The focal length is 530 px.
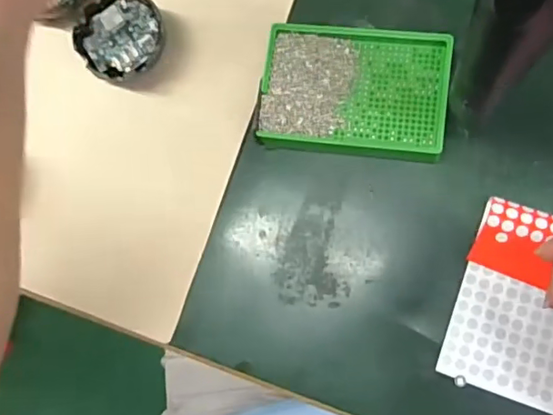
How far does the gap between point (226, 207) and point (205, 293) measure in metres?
0.069

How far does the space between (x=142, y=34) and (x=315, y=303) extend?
0.250m

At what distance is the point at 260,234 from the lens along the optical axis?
41.8cm

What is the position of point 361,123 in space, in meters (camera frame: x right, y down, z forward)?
(0.064, -0.063, 0.399)

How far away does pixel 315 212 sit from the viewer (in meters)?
0.414

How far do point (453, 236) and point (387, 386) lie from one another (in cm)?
12.0

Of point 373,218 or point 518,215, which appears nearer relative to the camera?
point 518,215

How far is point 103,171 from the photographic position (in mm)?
427

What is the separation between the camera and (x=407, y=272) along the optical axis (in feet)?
1.290

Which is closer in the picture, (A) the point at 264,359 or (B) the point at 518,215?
(B) the point at 518,215

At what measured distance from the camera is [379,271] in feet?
1.300

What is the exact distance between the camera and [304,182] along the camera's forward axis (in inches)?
16.45

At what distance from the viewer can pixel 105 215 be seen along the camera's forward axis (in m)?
0.427

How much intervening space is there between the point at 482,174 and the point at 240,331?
219 millimetres

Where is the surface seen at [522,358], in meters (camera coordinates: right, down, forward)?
(0.173, 0.106, 0.366)

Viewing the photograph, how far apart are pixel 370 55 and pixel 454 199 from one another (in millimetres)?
127

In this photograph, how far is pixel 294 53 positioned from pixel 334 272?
0.555 feet

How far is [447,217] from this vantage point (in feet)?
1.288

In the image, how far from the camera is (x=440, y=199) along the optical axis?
0.395 metres

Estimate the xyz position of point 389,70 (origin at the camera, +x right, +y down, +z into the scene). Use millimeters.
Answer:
(86, -104, 401)
